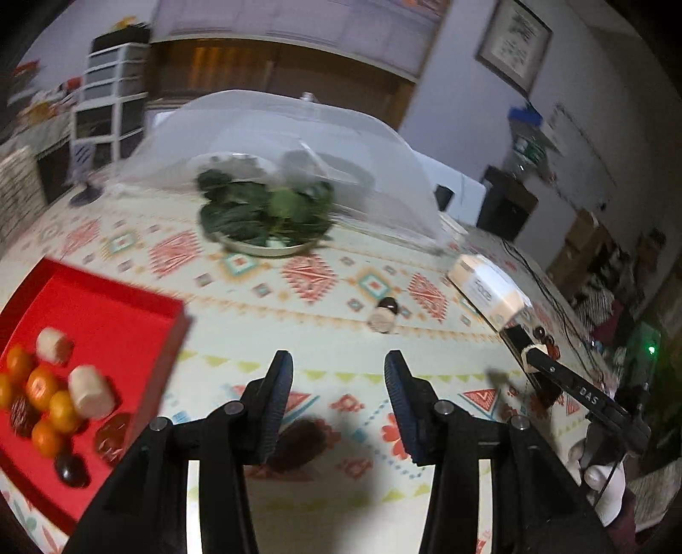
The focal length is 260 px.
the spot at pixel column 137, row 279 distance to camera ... 9.3 inches
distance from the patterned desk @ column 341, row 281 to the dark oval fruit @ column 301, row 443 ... 8.5 inches
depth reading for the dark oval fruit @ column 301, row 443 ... 7.1 inches
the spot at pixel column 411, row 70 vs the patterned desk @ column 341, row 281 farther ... the spot at pixel column 411, row 70
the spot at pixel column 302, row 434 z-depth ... 7.4 inches
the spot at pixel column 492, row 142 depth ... 49.9 inches
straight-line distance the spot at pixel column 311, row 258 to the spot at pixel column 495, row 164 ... 66.3 inches
